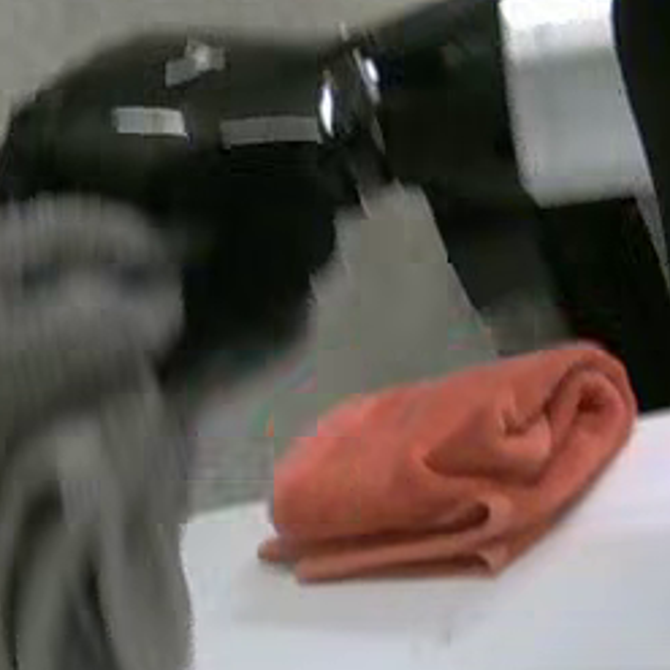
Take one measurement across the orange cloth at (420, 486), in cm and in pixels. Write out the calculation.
True size ≈ 23.0 cm
Opposite edges: (275, 525), (632, 431)
Size in pixels = √((632 − 275)² + (525 − 431)²) = 369 px
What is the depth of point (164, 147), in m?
0.302
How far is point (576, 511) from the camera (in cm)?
61.9
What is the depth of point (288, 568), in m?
0.730
